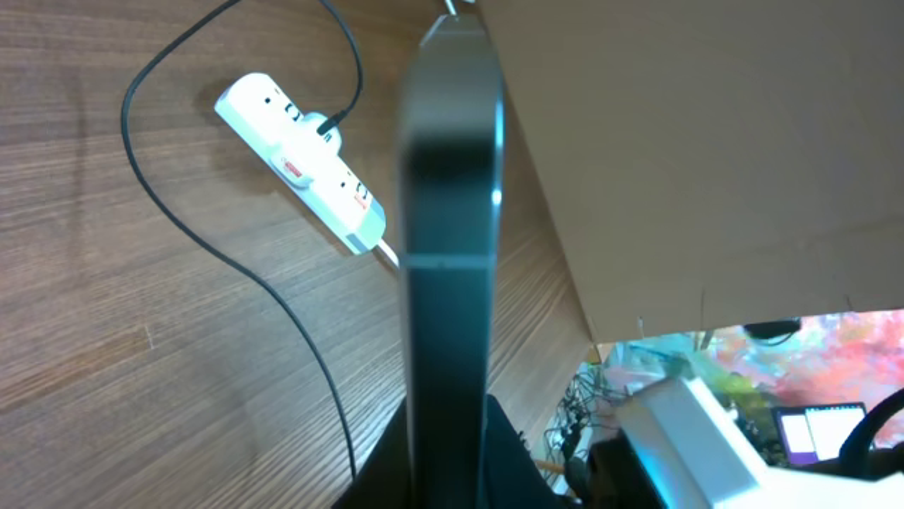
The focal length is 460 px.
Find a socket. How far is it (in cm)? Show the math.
Position in the image: (304, 157)
Opposite edges: (237, 80), (383, 230)
Size in pixels = √((383 − 237)² + (230 − 80)²) = 209 px
True size ≈ 20.3 cm
Depth = focal length × true size ÷ size in pixels = 460 × 20.3 ÷ 209 = 44.7 cm
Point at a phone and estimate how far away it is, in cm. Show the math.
Position in the image: (452, 200)
Opposite edges: (401, 262), (496, 262)
Size in pixels = 496 − 401 = 95 px
True size ≈ 1.0 cm
Depth = focal length × true size ÷ size in pixels = 460 × 1.0 ÷ 95 = 4.8 cm
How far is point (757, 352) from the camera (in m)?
2.078
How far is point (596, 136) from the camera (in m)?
0.838
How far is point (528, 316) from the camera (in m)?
0.786
